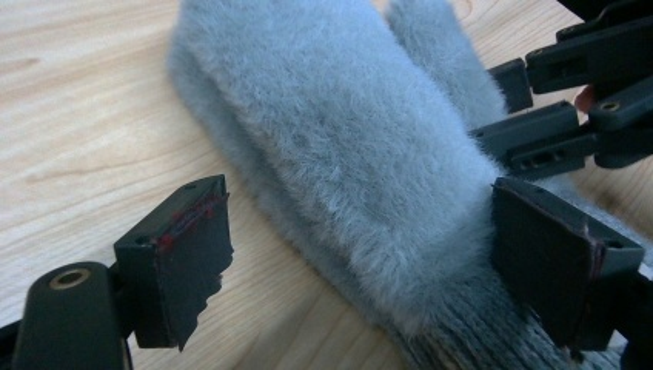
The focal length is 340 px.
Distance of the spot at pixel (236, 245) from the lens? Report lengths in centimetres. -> 12.9 cm from the camera.
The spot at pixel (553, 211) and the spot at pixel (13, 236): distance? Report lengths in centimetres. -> Around 16.0 cm.
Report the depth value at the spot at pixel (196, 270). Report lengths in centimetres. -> About 7.7 cm from the camera.
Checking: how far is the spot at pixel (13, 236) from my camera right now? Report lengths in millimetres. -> Roughly 111 mm from the viewpoint.
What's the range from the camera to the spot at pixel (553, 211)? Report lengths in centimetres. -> Depth: 7.3 cm.
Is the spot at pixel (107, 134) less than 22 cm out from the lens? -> yep
